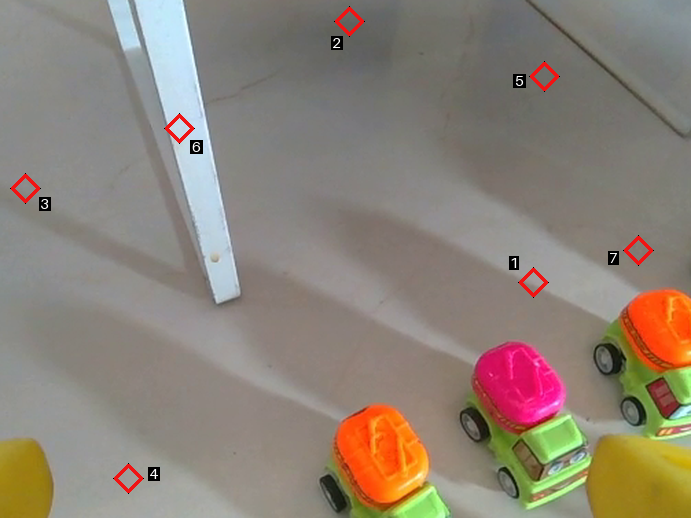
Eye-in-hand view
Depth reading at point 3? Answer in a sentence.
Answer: I'd estimate 26.6 centimeters.
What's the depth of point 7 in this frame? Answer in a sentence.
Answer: I'd estimate 27.2 centimeters.
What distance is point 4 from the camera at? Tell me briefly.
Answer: 19.1 centimeters from the camera.
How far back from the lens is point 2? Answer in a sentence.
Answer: I'd estimate 37.2 centimeters.
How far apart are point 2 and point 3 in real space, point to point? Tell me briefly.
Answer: Just about 23.5 centimeters.
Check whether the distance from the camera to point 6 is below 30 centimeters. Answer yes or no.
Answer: Yes.
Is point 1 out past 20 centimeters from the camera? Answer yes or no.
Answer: Yes.
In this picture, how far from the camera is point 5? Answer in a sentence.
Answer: It's 35.0 centimeters away.
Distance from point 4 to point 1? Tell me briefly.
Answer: ~19.2 centimeters
